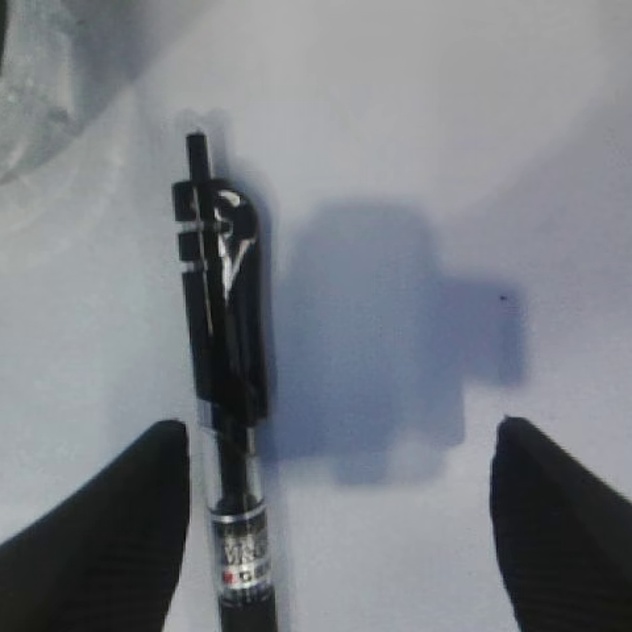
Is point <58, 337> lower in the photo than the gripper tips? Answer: No.
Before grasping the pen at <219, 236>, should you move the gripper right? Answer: no
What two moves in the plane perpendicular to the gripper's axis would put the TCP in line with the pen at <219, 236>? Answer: It's 0.9in left and 1.5in up.
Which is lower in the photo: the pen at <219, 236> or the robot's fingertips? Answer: In the photo, the robot's fingertips appear lower than the pen at <219, 236>.
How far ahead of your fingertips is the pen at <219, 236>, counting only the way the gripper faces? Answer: Around 0.6in forward.
